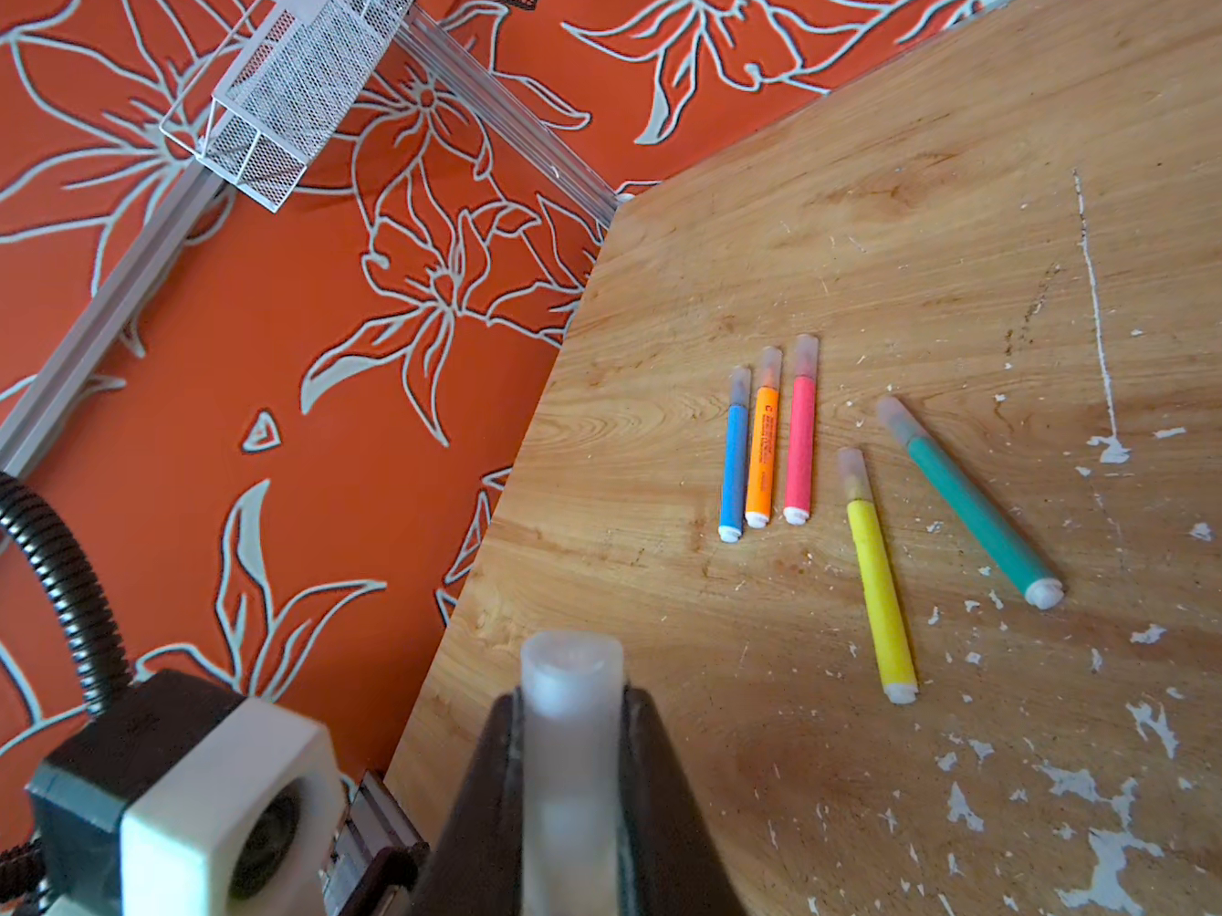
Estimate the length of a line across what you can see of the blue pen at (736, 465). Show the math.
Actual size: about 13.5 cm
Edge pixels: (729, 542), (745, 367)
Size in pixels = sqrt((745 - 729)^2 + (542 - 367)^2) = 176 px
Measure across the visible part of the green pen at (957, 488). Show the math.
Actual size: about 13.4 cm
Edge pixels: (882, 398), (1055, 605)
Size in pixels = sqrt((1055 - 882)^2 + (605 - 398)^2) = 270 px
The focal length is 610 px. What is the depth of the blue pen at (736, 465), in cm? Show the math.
Distance = focal length * actual size / size in pixels = 610 * 13.5 / 176 = 46.8 cm
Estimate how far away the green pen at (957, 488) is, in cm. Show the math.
Distance = focal length * actual size / size in pixels = 610 * 13.4 / 270 = 30.3 cm
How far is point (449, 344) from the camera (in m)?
0.759
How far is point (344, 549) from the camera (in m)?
0.665
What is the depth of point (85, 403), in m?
0.553
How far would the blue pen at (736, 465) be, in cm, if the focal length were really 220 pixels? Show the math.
Distance = focal length * actual size / size in pixels = 220 * 13.5 / 176 = 16.9 cm
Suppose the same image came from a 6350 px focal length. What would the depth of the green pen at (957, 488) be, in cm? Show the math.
Distance = focal length * actual size / size in pixels = 6350 * 13.4 / 270 = 315.1 cm
